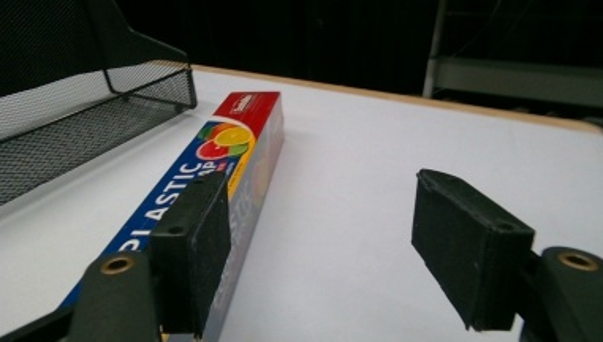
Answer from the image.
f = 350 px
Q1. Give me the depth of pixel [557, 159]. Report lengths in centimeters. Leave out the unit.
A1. 34.2

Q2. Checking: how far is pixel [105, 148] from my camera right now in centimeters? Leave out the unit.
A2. 34.4

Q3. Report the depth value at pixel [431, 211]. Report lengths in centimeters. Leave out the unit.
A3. 9.4

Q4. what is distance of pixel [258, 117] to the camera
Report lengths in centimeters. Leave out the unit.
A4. 29.5

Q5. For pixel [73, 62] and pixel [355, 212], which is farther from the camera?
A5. pixel [73, 62]

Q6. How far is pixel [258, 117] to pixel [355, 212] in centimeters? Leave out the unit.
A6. 11.4

